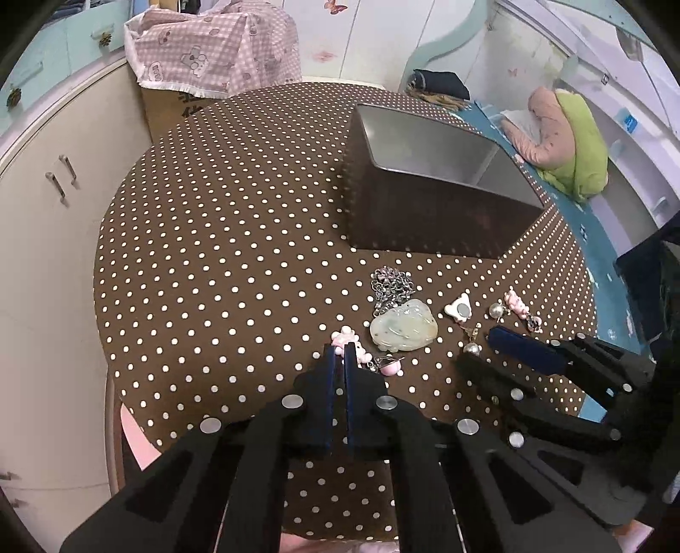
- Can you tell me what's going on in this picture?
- A black gripper reaches over a cloth-covered table holding small charms, a pale stone pendant with a chain, and an open box, with cabinets and bedding in the background.
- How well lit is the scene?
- Brightly and fairly evenly lit.
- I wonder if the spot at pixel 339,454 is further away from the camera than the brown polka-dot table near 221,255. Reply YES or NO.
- NO.
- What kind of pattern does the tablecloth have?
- It has small white polka dots on a brown background.
